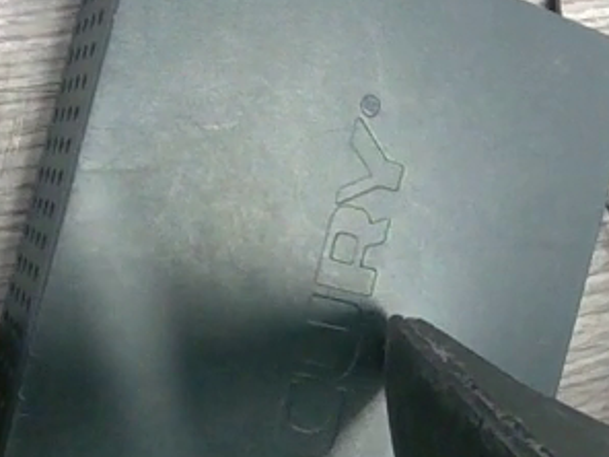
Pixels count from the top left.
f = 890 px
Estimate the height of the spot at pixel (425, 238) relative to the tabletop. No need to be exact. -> It's 3 cm up.
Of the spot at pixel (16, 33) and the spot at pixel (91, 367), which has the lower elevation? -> The spot at pixel (16, 33) is lower.
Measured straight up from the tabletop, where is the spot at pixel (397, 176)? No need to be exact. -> It's 3 cm up.
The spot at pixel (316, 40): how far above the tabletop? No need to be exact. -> Its height is 3 cm.
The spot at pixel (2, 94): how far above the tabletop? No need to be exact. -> Its height is 0 cm.
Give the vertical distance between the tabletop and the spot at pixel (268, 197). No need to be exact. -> Its height is 3 cm.
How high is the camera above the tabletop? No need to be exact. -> The camera is at 15 cm.
